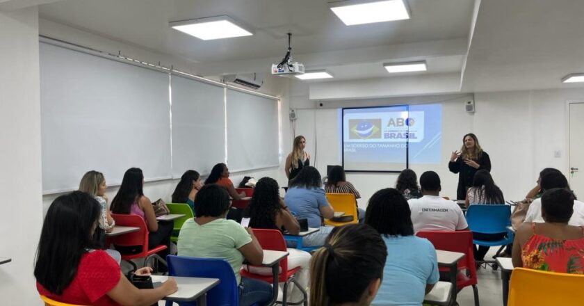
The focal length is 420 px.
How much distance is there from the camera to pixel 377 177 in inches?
339

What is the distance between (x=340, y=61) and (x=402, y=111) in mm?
3217

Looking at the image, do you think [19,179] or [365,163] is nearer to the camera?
[19,179]

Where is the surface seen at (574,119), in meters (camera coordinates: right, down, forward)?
(4.98, -0.58, 7.36)

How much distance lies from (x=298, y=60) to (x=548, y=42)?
3.01 meters

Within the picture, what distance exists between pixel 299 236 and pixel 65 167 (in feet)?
8.39

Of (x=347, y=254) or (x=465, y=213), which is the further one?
(x=465, y=213)

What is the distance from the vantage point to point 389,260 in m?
1.83

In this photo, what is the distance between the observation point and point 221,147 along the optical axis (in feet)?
22.1

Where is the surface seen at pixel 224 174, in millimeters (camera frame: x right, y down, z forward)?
(-974, 305, 6004)

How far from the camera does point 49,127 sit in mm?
4031

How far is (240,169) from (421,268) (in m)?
5.68

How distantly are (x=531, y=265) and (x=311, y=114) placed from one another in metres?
7.02

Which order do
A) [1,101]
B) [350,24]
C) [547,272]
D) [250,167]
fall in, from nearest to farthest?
[547,272] → [1,101] → [350,24] → [250,167]

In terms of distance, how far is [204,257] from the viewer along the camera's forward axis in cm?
233

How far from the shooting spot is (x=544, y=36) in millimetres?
3666

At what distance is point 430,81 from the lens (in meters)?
7.58

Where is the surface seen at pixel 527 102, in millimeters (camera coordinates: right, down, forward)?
(4244, -909, 7539)

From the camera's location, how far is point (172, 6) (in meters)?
3.72

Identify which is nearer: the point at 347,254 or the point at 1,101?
the point at 347,254

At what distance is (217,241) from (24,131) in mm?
1834

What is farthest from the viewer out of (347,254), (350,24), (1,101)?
(350,24)

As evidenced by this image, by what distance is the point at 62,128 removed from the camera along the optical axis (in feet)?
13.7
